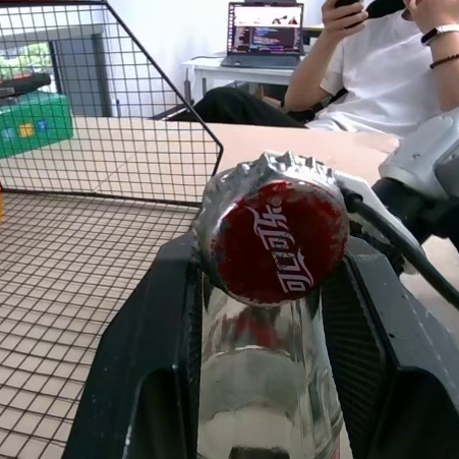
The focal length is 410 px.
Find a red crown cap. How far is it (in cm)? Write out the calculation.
Position in the image: (275, 236)
Edge pixels: (201, 250), (345, 207)
Size in the image = √((345 - 201)² + (250 - 207)²) = 150 px
Physical size ≈ 2.7 cm
Depth = focal length · physical size / size in the image = 410 · 2.7 / 150 = 7.4 cm
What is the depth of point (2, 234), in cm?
38.9
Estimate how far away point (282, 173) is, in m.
0.07
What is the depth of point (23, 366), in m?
0.25
